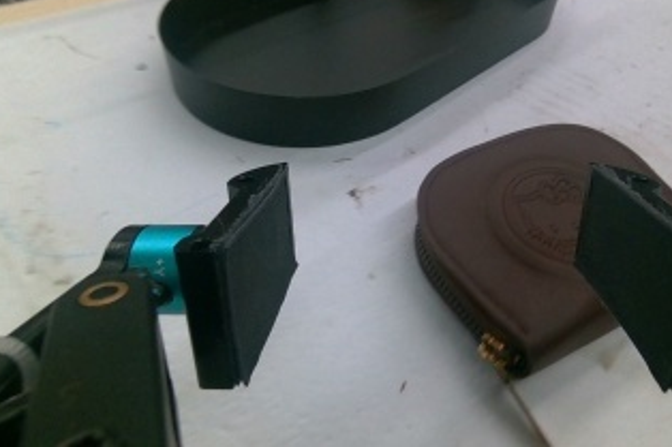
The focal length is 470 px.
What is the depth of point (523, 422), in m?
0.149
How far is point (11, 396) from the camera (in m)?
0.057
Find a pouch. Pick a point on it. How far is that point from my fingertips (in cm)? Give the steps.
Where the fingertips would meet: pixel (435, 220), depth: about 11.4 cm
Pouch: pixel (540, 244), depth: about 16.5 cm
Ahead = object depth - fingertip depth = 16.5 - 11.4 = 5.1 cm
Right of the fingertips: about 4.2 cm
Down from the fingertips: about 1.2 cm
Total distance = sqrt(ahead^2 + right^2 + down^2) = sqrt(5.1^2 + 4.2^2 + 1.2^2) = 6.7 cm
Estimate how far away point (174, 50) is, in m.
0.256
